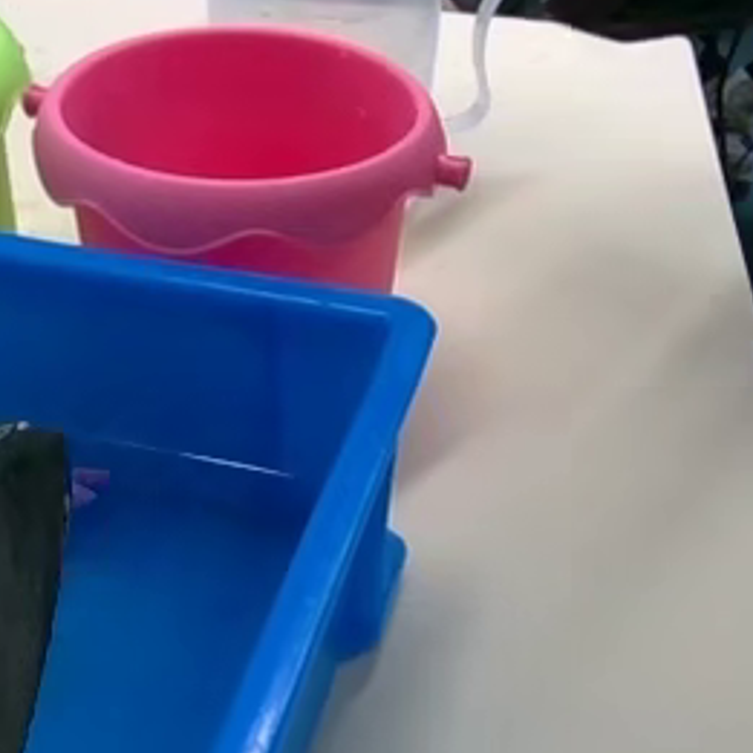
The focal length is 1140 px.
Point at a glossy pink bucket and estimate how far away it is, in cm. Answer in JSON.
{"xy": [243, 148], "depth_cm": 37.8}
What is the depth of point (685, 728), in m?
0.290
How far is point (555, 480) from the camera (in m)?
0.356
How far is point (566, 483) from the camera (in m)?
0.355
